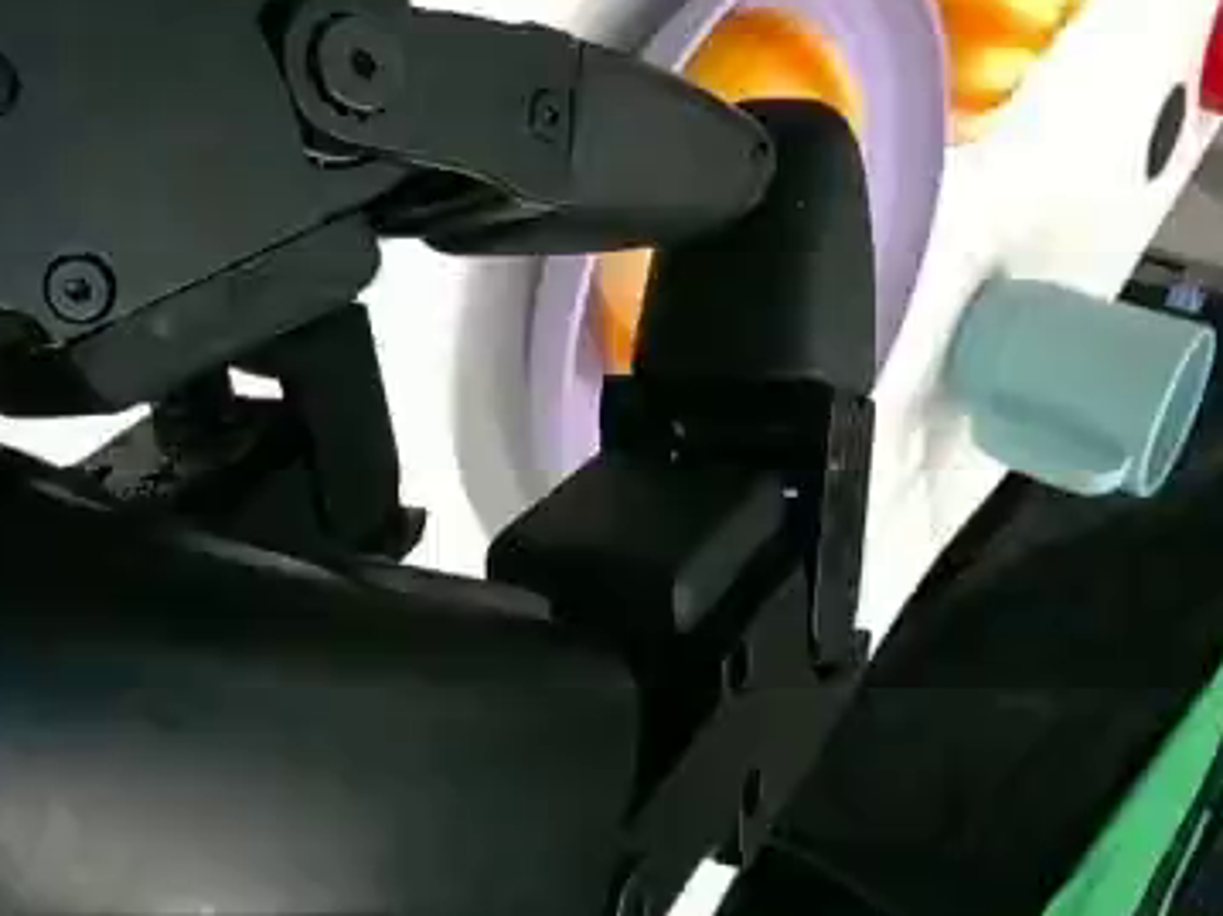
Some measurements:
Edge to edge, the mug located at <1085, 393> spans 11.2 centimeters.
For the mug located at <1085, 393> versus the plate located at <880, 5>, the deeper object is the mug.
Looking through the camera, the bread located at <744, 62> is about 31.9 centimeters away.
